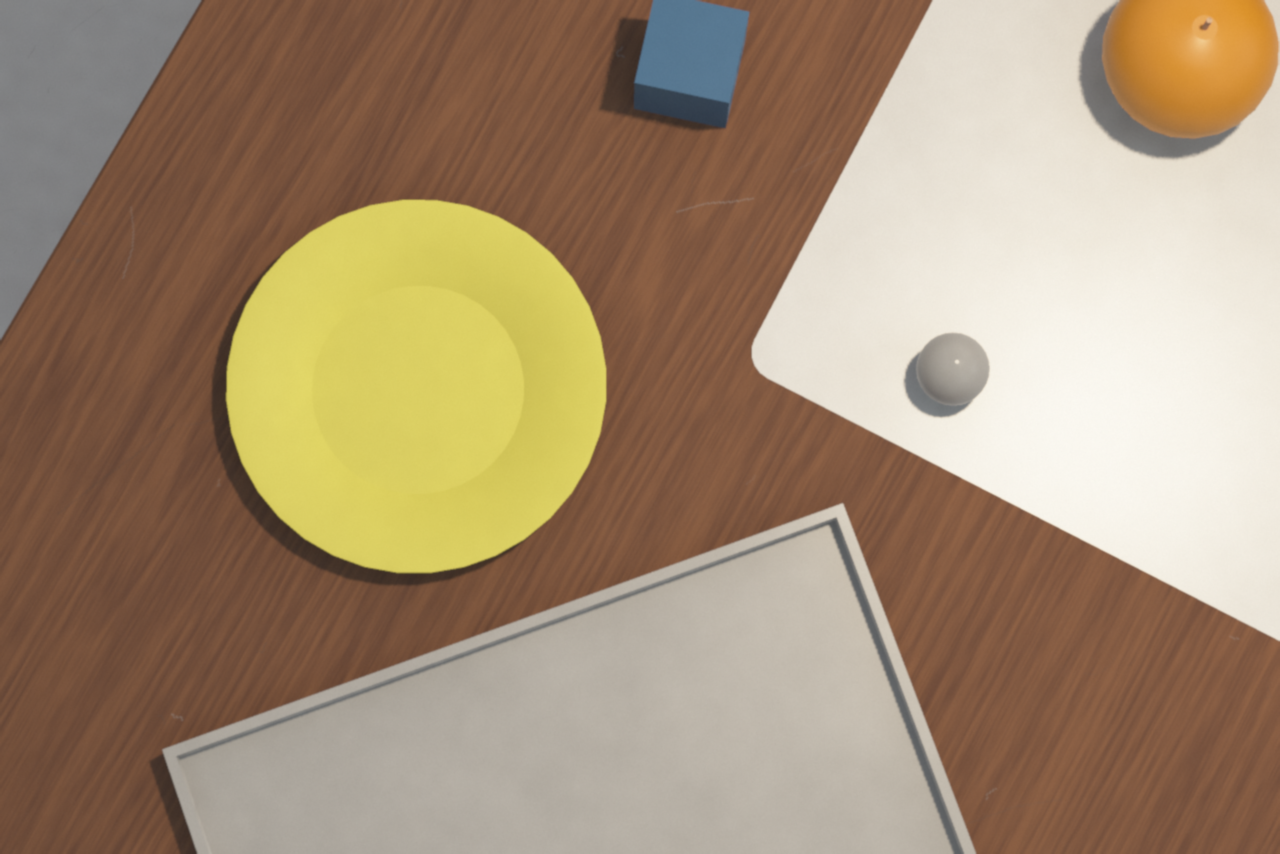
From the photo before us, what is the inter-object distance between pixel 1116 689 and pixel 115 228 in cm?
47.2

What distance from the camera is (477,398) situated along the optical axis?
1381 millimetres

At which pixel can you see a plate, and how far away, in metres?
(416,386), 1.382 metres

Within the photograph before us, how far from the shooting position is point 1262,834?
1357 millimetres

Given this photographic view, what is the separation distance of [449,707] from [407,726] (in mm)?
19

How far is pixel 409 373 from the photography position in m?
1.383

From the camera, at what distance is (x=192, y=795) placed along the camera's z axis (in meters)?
1.352

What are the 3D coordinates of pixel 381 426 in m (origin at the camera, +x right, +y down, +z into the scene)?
(-0.110, 0.000, 1.379)

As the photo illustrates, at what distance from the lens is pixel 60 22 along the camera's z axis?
2.089 metres

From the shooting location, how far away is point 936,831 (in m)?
1.353

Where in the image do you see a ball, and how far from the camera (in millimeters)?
[953, 368], 1358 millimeters

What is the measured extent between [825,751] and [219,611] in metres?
0.263

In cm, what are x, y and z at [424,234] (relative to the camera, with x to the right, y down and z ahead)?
(-9.2, -8.2, 138.5)

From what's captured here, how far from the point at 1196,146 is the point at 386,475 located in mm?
380

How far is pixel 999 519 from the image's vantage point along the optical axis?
1.379m

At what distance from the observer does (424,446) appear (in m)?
1.378
